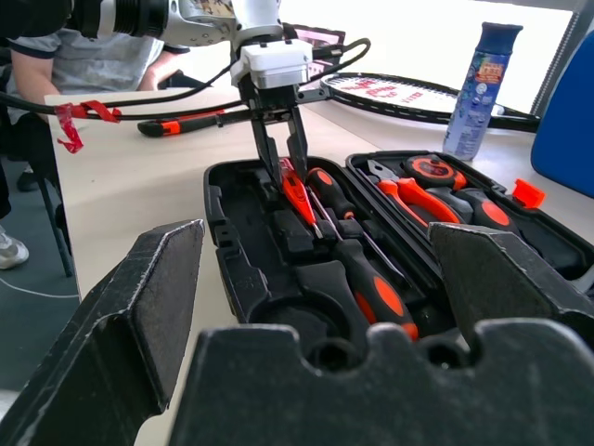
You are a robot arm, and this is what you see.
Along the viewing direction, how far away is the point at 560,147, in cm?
42.2 cm
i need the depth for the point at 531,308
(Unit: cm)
6.3 cm
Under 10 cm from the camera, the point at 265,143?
no
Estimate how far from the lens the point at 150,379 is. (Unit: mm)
65 mm
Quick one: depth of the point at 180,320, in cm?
7.9 cm
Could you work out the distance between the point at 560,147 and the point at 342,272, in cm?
34.6 cm
